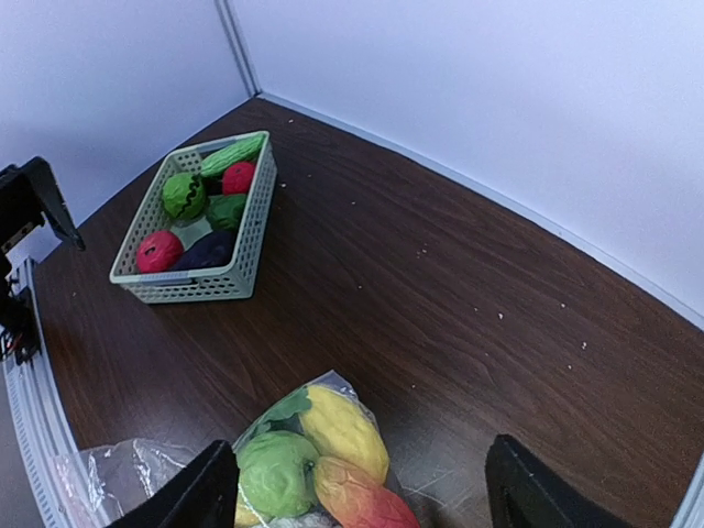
Please estimate the fingertips' distance from the yellow fruit at column 336, row 424. (in centimetres) Tell me briefly.
About 23.4 cm.
What is the distance that the fingertips are from the basket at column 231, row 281 (centimetres)? Tell me briefly.
Roughly 39.5 cm.
